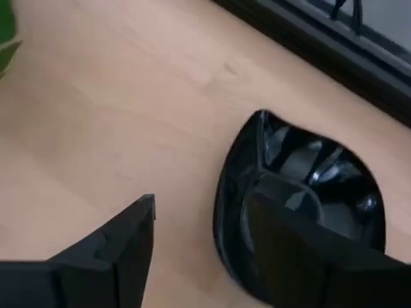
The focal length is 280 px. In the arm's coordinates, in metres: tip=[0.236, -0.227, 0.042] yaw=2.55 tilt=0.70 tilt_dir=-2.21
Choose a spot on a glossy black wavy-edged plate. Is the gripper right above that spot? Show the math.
Glossy black wavy-edged plate: at (308, 159)
Spot straight below the gripper: (186, 217)
Offset right in the image ≈ 0.061 m
Offset up in the image ≈ 0.027 m
Image right, in the arm's axes = (cos(yaw), sin(yaw)) = (cos(2.55), sin(2.55)) = (-0.830, 0.558)
Image up, in the arm's axes = (-sin(yaw), cos(yaw)) = (-0.558, -0.830)
Move = offset right * image right + offset up * image up = 0.061 * (-0.830, 0.558) + 0.027 * (-0.558, -0.830) = (-0.066, 0.012) m
Goal = tip + move = (0.236, -0.227) + (-0.066, 0.012) = (0.170, -0.215) m
Length of the move = sqrt((-0.066)^2 + 0.012^2) = 0.067 m
Lined up (within 0.02 m)? 0.067 >= 0.02, so no
